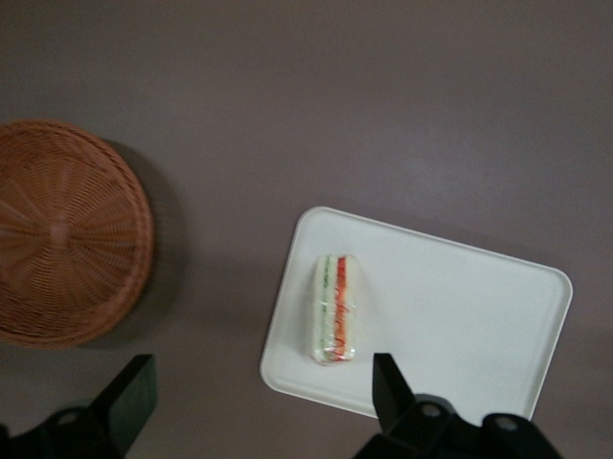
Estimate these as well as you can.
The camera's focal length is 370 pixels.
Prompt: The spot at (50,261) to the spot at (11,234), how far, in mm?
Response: Approx. 67 mm

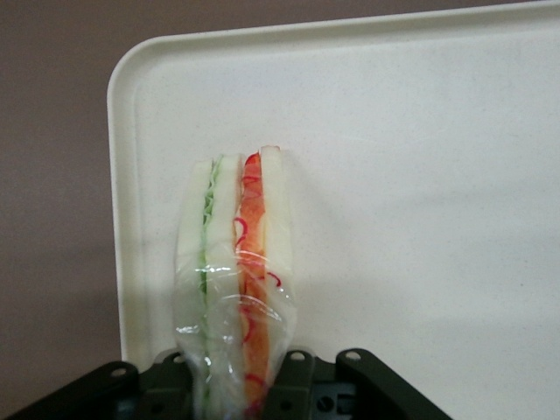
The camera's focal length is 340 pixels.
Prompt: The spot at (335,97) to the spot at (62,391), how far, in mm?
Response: Approx. 179 mm

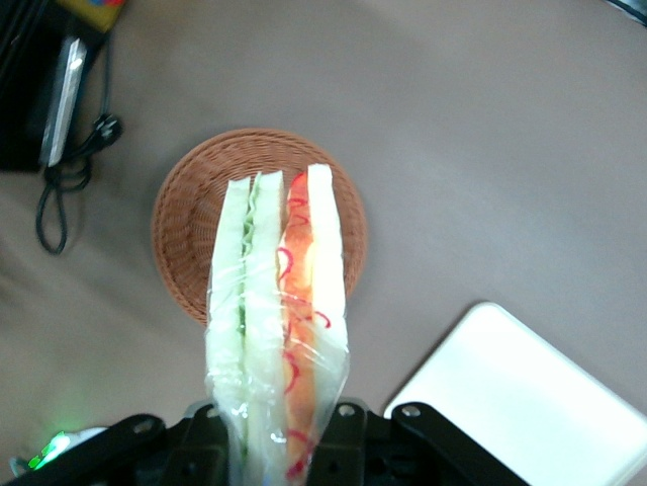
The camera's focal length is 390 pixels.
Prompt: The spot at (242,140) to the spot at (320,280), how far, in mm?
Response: Approx. 435 mm

